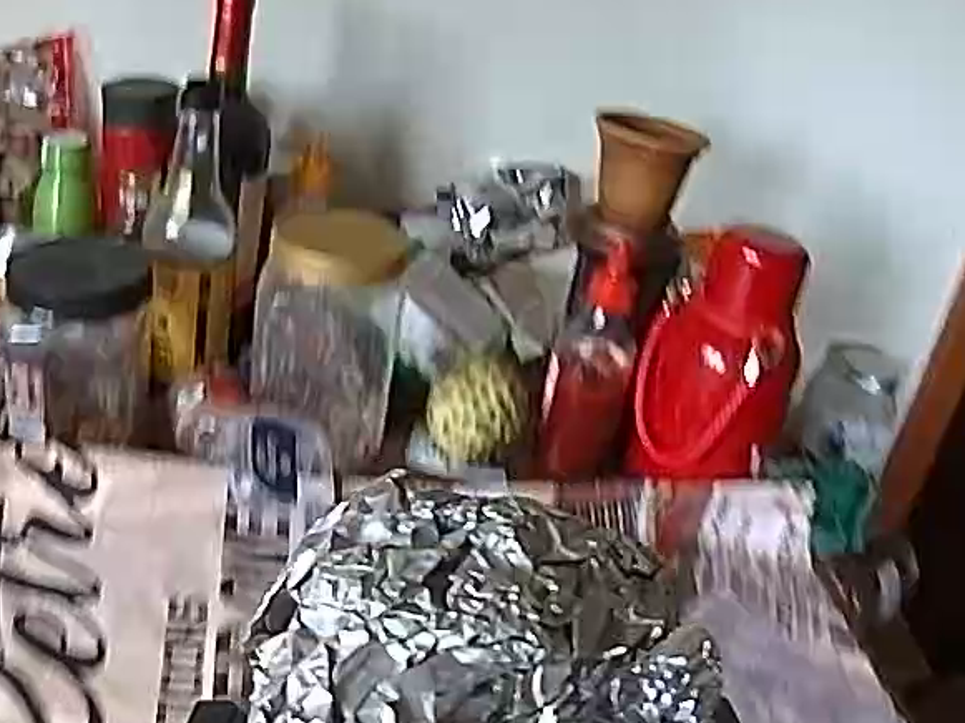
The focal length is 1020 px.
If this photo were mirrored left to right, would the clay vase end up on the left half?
Yes.
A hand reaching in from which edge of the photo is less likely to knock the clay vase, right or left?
Left.
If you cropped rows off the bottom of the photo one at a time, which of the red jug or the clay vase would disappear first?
The red jug.
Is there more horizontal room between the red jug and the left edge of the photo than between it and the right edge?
Yes.
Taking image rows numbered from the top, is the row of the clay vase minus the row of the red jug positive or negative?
Negative.
